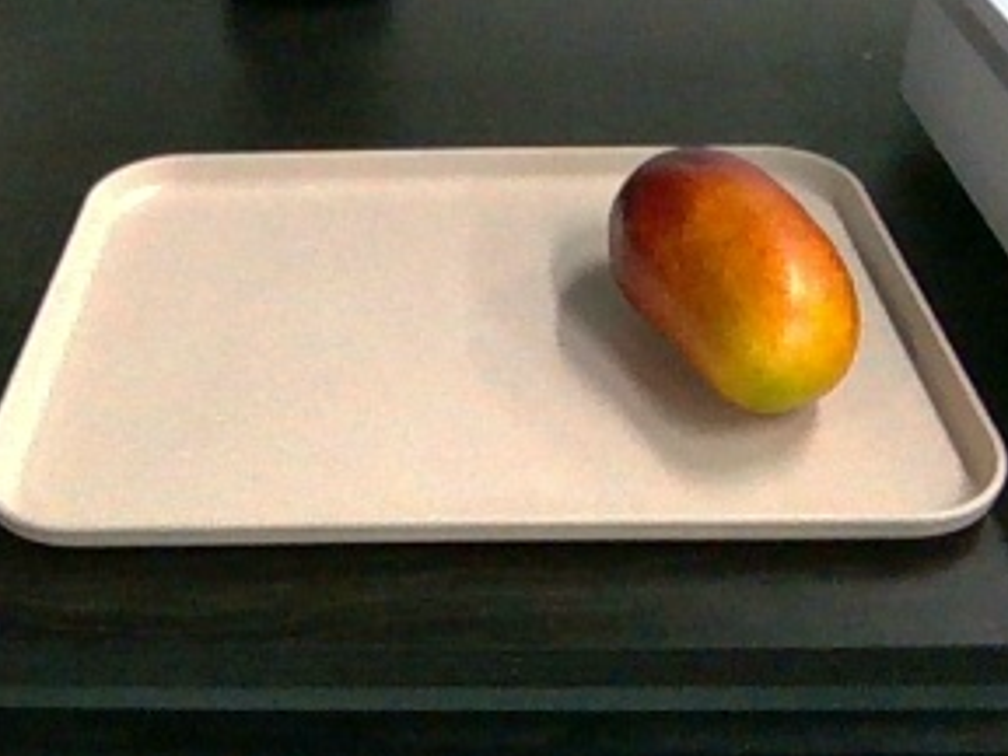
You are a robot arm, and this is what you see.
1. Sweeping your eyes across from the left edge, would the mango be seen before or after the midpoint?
After.
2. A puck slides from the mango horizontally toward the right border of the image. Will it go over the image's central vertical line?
No.
